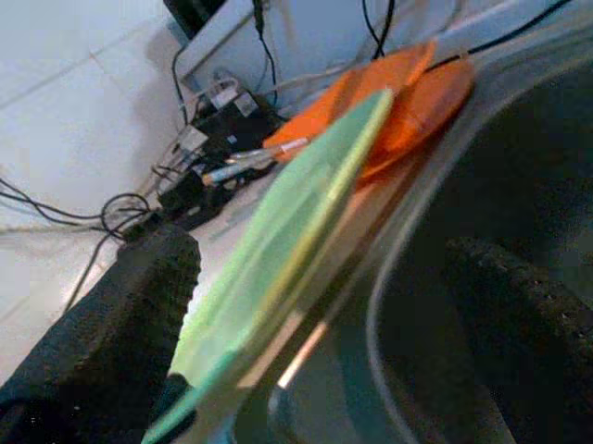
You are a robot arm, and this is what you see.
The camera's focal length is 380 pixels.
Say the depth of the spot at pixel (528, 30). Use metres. 0.384 metres.
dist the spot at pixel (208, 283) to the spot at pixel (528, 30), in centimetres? 42.9 centimetres.
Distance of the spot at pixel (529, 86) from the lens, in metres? 0.313 metres.
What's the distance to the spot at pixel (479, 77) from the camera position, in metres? 0.368 metres.
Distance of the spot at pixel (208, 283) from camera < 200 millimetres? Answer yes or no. No.
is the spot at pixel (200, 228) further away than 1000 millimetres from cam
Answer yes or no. No.
